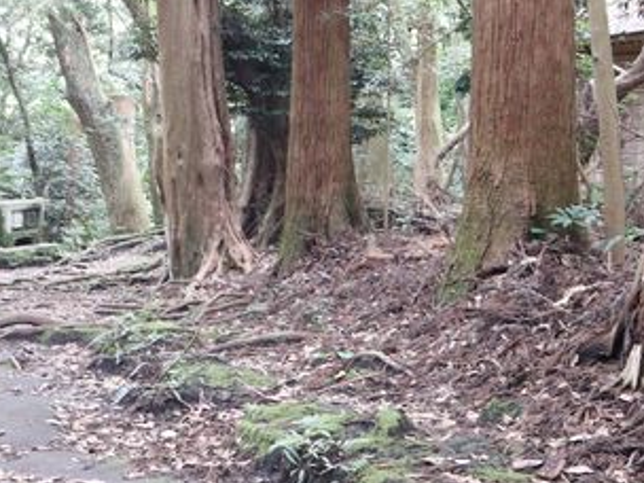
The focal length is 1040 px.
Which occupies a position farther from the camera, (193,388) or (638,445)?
(193,388)

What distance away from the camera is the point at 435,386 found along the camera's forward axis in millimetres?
5791

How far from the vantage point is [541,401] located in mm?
5044

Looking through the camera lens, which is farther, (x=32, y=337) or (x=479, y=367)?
(x=32, y=337)

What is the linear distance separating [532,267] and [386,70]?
6.31 metres

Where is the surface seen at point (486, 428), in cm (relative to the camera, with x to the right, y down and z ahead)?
(75, 88, 502)

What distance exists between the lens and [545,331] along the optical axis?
5715 millimetres

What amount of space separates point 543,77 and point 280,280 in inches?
145

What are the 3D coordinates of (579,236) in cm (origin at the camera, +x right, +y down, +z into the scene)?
(158, -3, 675)

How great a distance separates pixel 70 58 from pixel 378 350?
13426 mm

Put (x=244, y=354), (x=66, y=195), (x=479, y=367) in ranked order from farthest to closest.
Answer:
(x=66, y=195), (x=244, y=354), (x=479, y=367)

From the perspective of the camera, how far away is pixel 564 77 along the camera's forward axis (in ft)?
22.8

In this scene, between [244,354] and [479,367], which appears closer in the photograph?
[479,367]

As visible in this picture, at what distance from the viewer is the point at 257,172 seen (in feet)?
40.7

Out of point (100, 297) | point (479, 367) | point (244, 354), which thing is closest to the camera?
point (479, 367)

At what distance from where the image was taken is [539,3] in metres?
6.89

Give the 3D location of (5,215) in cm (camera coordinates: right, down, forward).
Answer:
(-529, -45, 1680)

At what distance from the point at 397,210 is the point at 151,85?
8.35 metres

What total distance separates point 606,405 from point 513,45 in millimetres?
2933

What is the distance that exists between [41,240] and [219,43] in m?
8.57

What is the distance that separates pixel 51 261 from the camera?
1481 cm

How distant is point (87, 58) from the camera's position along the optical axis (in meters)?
18.8

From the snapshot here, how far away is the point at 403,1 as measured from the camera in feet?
47.2
